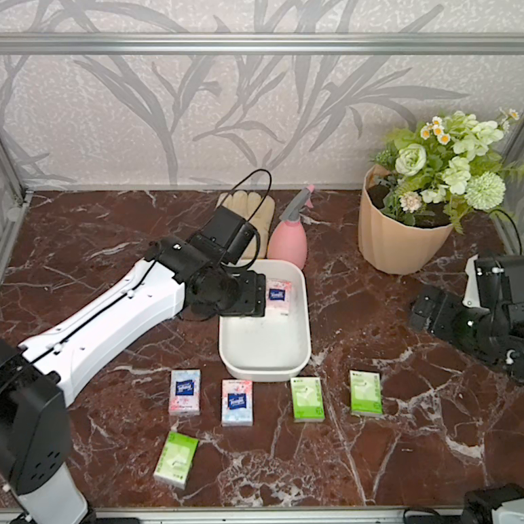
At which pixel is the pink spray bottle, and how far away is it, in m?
(288, 237), 0.989 m
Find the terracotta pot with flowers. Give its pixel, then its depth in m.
(429, 178), 0.875 m
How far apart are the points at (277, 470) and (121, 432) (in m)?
0.27
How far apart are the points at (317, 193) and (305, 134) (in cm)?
15.2
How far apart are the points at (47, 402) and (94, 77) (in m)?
0.78
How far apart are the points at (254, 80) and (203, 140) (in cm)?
19.5
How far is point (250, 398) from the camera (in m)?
0.87
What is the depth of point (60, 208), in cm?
120.0
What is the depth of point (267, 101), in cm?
109.1
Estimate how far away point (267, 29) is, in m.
0.96
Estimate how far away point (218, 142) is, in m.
1.17
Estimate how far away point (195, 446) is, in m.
0.82
